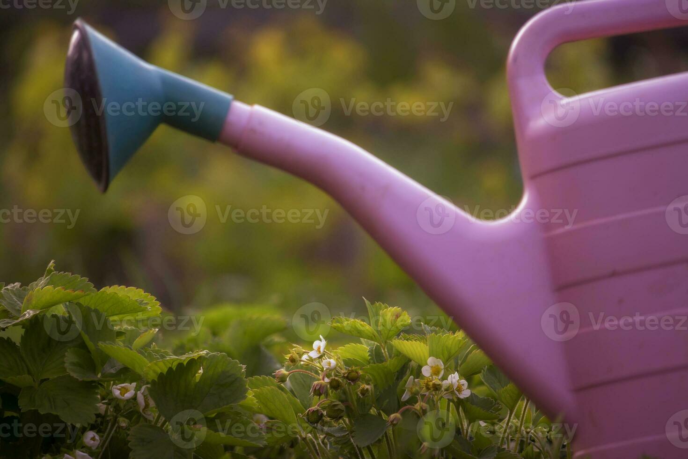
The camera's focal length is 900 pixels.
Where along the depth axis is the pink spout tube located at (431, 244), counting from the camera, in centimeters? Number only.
54.9
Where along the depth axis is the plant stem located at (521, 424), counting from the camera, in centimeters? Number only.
53.1
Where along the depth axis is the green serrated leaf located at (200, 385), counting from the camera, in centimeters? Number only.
50.4
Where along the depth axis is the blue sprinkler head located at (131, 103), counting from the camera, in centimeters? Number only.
53.6
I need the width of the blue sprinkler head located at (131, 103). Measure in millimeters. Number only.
97
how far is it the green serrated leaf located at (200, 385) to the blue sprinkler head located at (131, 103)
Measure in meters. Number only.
0.172
